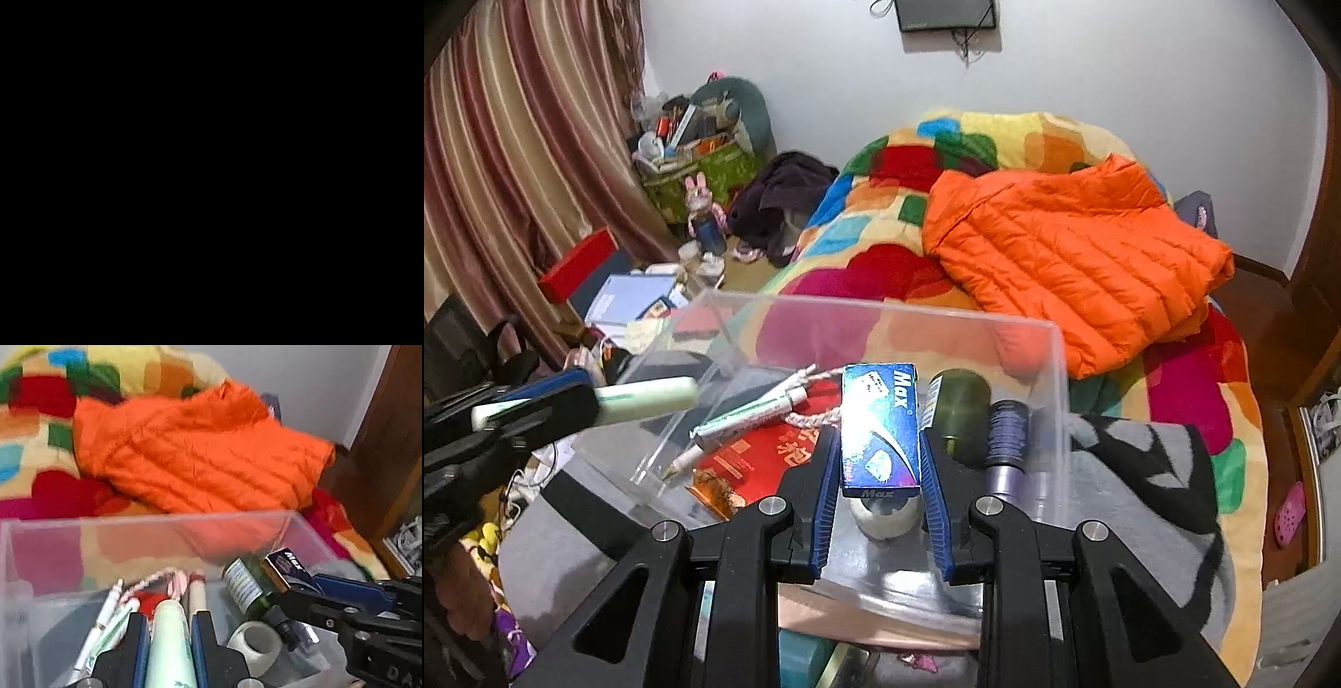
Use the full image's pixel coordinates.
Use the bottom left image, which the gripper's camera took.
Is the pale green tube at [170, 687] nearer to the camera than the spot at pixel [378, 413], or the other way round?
The pale green tube at [170, 687]

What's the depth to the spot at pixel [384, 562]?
About 1517 millimetres

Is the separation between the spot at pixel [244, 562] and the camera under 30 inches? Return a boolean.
True

